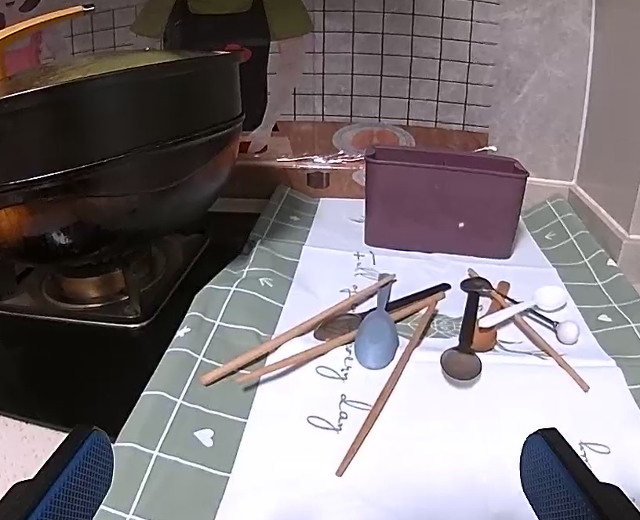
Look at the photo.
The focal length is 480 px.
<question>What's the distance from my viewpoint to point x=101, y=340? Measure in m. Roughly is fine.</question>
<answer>Point x=101, y=340 sits about 0.40 m away.</answer>
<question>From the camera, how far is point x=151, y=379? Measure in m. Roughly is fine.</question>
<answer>0.33 m or so.</answer>
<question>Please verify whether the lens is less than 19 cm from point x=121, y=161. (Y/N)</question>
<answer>N.</answer>
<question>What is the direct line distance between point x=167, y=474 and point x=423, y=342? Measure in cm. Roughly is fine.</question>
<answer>It's about 24 cm.</answer>
